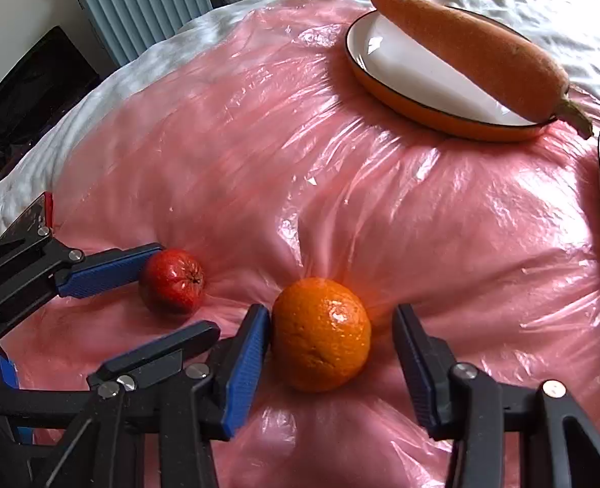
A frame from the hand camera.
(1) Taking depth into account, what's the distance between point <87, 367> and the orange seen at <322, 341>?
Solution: around 12.7 cm
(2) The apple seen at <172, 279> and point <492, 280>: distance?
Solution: around 13.8 cm
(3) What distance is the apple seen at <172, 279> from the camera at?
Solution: around 12.9 cm
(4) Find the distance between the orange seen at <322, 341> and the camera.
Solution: around 10.0 cm
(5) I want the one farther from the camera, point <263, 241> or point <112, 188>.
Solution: point <112, 188>
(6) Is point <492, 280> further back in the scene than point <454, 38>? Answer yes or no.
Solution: no
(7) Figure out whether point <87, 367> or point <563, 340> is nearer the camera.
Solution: point <563, 340>
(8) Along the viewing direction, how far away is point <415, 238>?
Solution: around 13.0 cm
